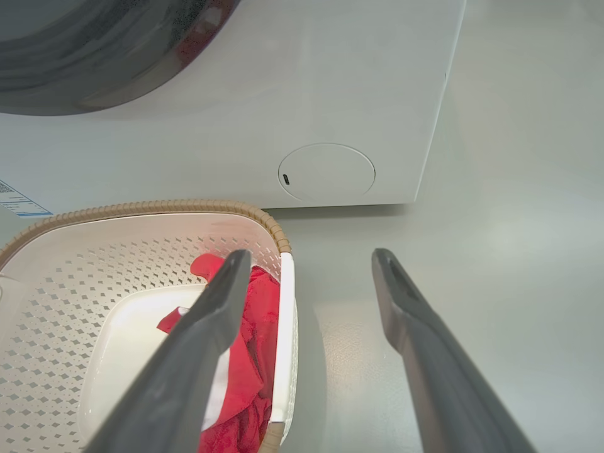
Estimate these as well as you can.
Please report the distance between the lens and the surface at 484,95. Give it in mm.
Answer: 565 mm
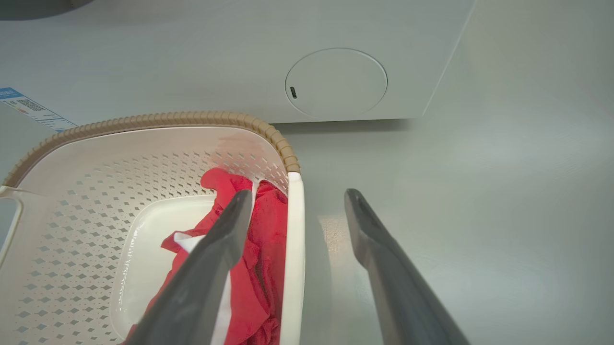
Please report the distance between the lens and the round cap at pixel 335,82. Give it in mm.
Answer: 249 mm
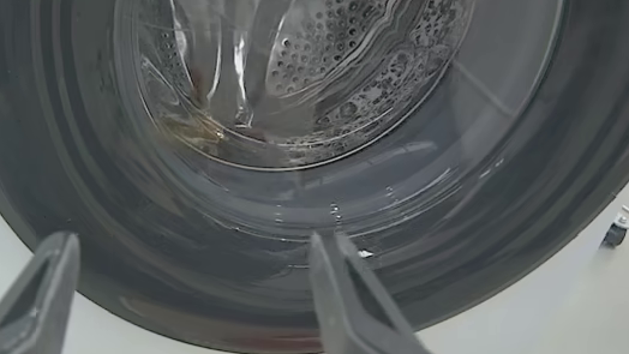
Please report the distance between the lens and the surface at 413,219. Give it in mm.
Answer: 490 mm
